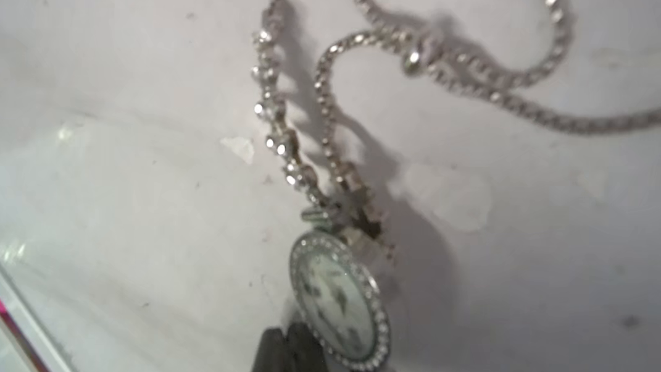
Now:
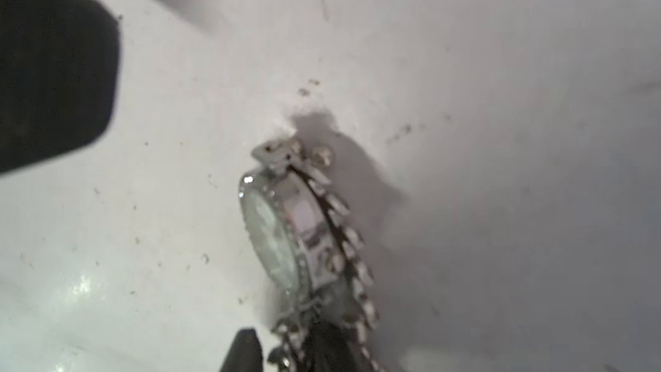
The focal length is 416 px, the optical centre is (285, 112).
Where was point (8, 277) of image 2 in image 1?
[7, 26]
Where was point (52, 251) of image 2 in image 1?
out of view
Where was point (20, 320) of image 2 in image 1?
[9, 88]
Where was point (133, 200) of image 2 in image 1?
out of view
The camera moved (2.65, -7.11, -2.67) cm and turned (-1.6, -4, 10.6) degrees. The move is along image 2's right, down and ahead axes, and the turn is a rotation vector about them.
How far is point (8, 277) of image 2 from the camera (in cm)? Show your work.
In image 1: (7, 26)
Lens distortion: small, but non-square pixels can throw off triangulation
Depth by eye ≈ 15.8 cm
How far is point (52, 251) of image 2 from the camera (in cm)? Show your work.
In image 1: out of view, so can't triangulate
Depth by eye ≈ 14.0 cm
